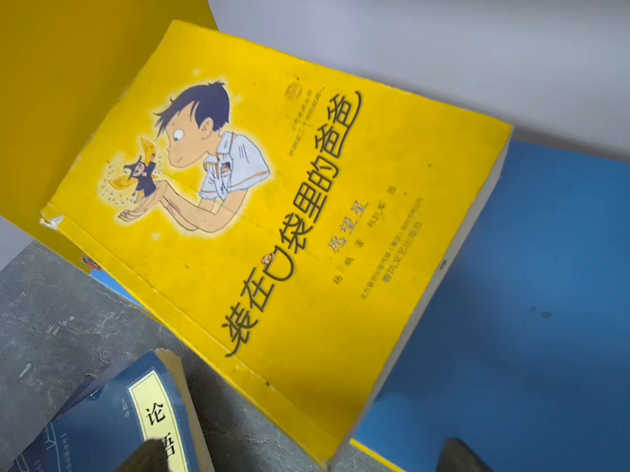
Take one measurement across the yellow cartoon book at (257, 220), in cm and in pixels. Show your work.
Actual size: about 13.8 cm
Endpoints: (185, 342), (345, 73)
Apparent size = sqrt((345 - 185)^2 + (342 - 73)^2) = 313 px
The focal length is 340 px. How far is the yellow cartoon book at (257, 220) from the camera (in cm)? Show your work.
Distance = focal length * actual size / apparent size = 340 * 13.8 / 313 = 15.0 cm
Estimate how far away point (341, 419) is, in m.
0.118
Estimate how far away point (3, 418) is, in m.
0.369
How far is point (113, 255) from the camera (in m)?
0.175
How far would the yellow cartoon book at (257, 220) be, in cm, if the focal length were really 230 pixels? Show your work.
Distance = focal length * actual size / apparent size = 230 * 13.8 / 313 = 10.1 cm
